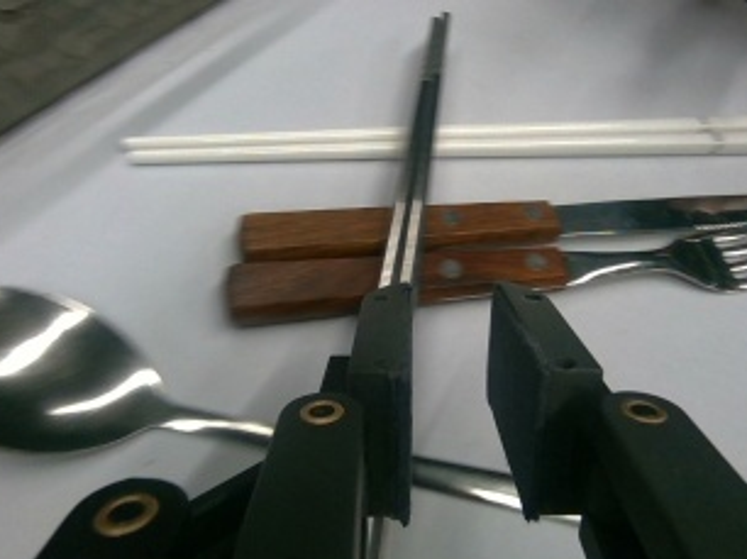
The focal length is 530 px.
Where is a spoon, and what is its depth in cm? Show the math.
Pixel: (23, 372)
Edges: (72, 449), (100, 320)
Span in pixels = sqrt((100 - 72)^2 + (449 - 320)^2) = 132 px
Real span: about 3.0 cm
Distance from the camera = focal length * real span / span in pixels = 530 * 3.0 / 132 = 12.0 cm
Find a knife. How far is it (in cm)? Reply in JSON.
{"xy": [313, 233], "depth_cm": 15.0}
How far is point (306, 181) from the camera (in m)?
0.174
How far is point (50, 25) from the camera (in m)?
0.156
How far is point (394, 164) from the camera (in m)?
0.185
